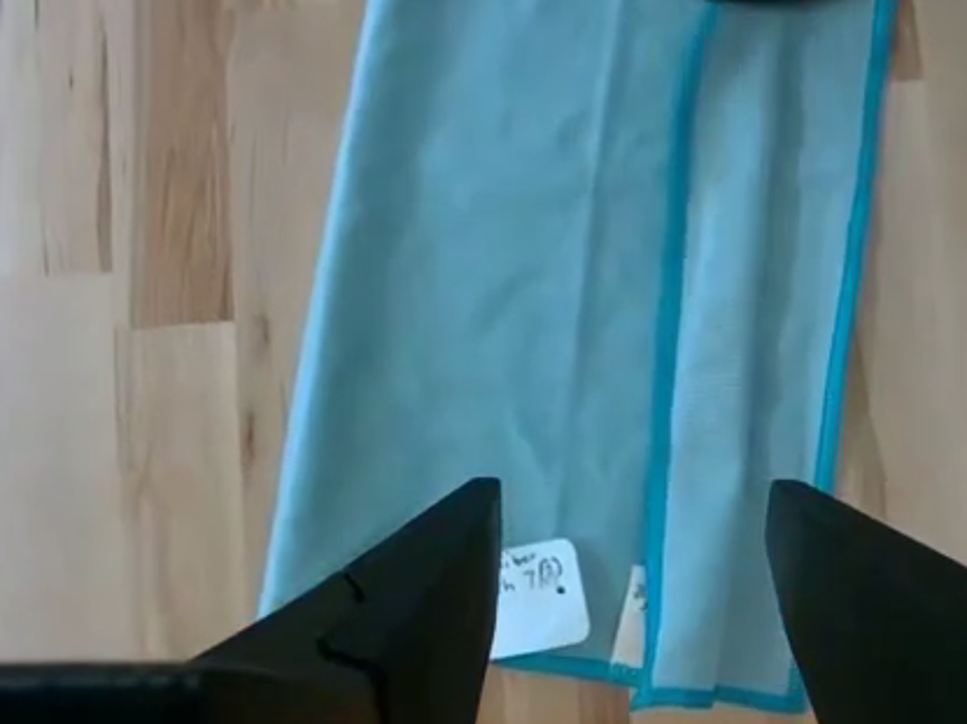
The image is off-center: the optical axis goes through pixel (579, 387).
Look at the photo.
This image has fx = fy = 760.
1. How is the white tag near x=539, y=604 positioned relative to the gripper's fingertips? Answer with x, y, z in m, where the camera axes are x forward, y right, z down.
(0.153, -0.024, 0.057)
